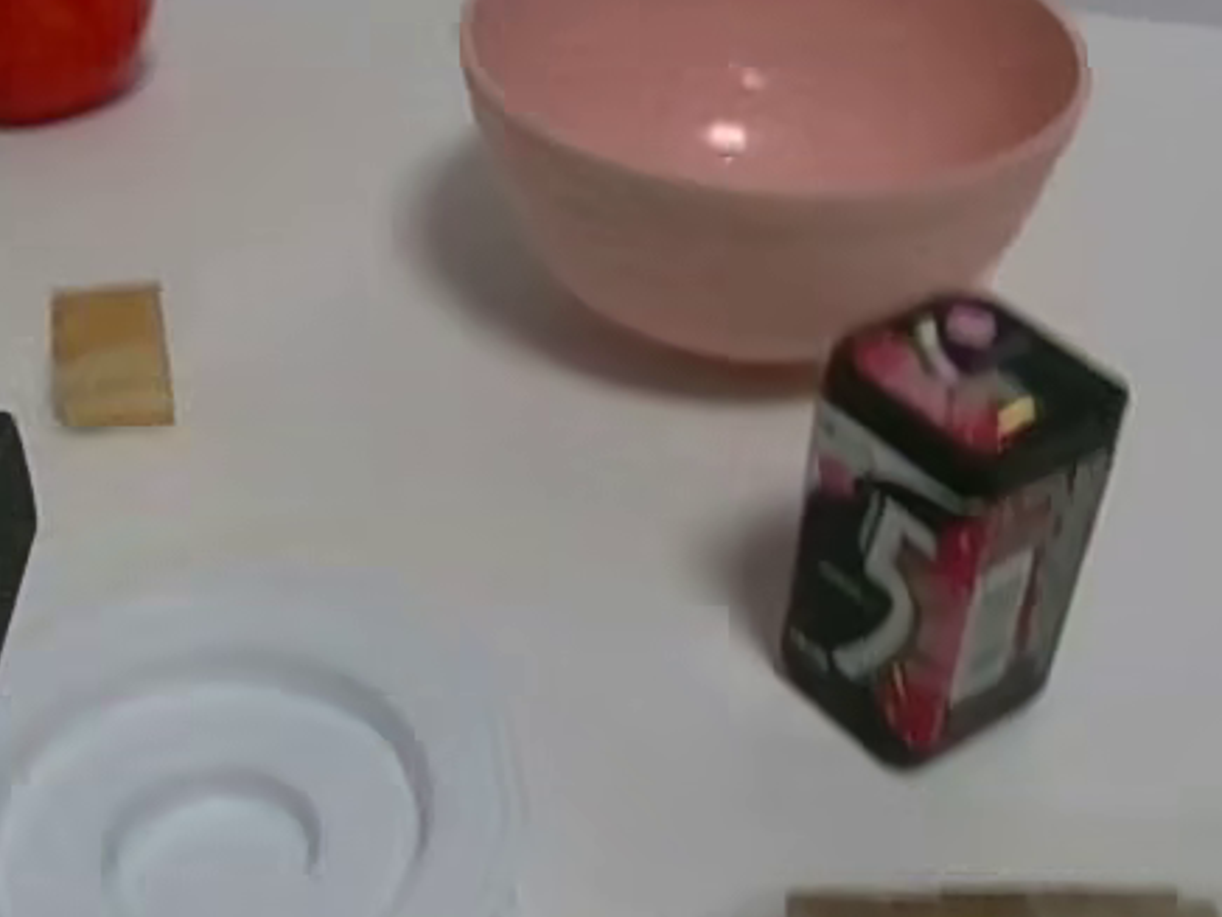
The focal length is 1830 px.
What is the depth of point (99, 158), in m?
0.524
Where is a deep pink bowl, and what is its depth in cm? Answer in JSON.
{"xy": [769, 124], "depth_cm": 50.5}
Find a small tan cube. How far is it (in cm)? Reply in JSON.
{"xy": [116, 357], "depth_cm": 41.6}
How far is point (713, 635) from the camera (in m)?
0.385
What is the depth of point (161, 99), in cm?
55.2
